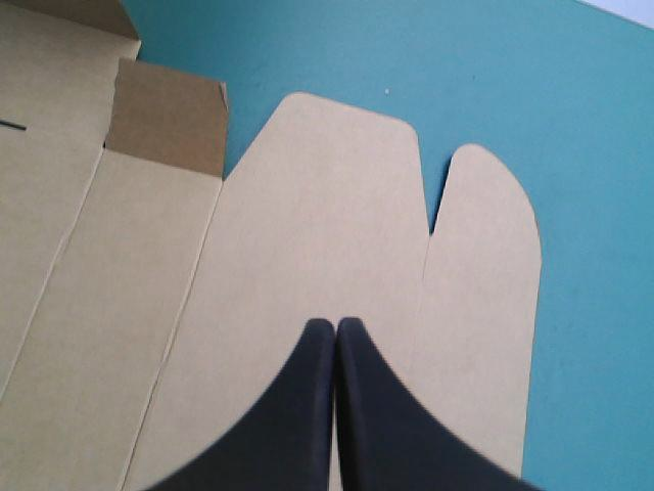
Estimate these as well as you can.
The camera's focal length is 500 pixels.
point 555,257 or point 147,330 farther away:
point 555,257
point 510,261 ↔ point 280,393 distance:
39.7 cm
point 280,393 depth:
8.6 cm
